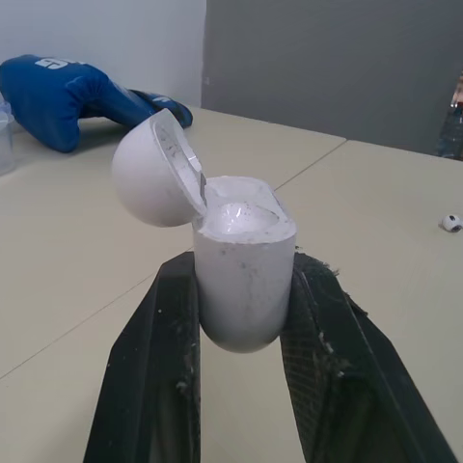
The estimated width of the lid located at x=158, y=178 is 1.9 centimetres.
Between the earbud and the lid located at x=158, y=178, the more distant from the lens is the earbud.
